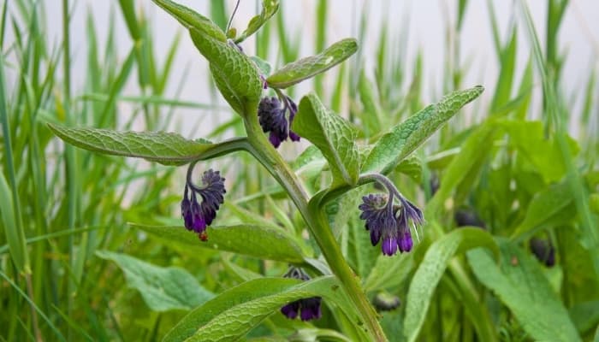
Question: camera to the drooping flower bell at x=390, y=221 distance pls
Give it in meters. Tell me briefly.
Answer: It's roughly 0.554 m from the lens.

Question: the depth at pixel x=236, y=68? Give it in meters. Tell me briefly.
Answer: It's roughly 0.527 m from the lens.

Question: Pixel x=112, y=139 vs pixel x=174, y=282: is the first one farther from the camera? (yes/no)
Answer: no

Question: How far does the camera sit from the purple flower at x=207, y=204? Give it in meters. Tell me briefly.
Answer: 0.579 m.

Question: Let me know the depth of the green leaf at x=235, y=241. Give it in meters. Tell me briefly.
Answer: Roughly 0.622 m.

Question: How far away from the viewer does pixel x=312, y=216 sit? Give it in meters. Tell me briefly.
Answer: Looks like 0.570 m.

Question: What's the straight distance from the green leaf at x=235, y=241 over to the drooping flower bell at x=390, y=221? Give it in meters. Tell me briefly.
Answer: It comes to 0.103 m.

